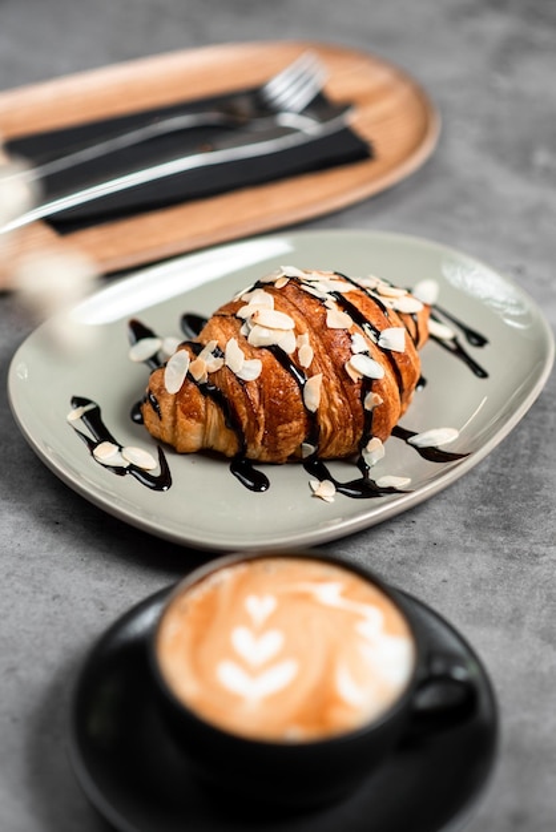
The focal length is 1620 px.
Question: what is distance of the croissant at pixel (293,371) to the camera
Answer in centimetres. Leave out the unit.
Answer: 67.0

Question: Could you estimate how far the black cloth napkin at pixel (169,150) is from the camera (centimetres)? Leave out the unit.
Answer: 90.9

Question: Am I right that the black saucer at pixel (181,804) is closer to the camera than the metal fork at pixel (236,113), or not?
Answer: Yes

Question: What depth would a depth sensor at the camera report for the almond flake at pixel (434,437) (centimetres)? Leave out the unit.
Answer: 69.0

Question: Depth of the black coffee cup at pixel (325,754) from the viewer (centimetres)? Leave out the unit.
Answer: 50.5

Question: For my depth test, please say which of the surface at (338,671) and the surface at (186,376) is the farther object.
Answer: surface at (186,376)

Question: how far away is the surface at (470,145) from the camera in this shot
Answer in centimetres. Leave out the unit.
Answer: 98.1

